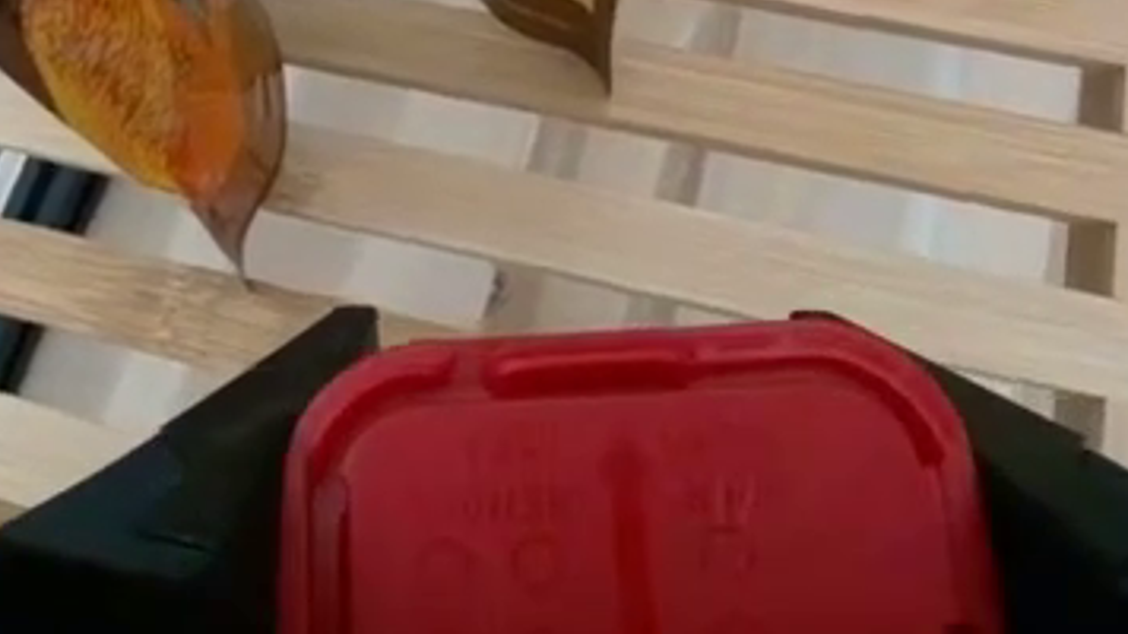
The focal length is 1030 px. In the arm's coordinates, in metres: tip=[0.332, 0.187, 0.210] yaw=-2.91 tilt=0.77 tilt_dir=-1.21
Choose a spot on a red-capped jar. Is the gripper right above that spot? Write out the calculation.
Red-capped jar: at (635, 534)
Spot straight below the gripper: (577, 444)
Offset right in the picture ~ 0.006 m
Offset up in the picture ~ -0.020 m
Picture right, in the arm's axes = (cos(yaw), sin(yaw)) = (cos(-2.91), sin(-2.91)) = (-0.973, -0.230)
Picture up, in the arm's axes = (-sin(yaw), cos(yaw)) = (0.230, -0.973)
Move = offset right * picture right + offset up * picture up = 0.006 * (-0.973, -0.230) + (-0.020) * (0.230, -0.973) = (-0.010, 0.018) m
New position = tip + move = (0.332, 0.187) + (-0.010, 0.018) = (0.322, 0.205) m
Distance to move = sqrt((-0.010)**2 + 0.018**2) = 0.021 m
Lined up (within 0.02 m)? 0.021 >= 0.02, so no
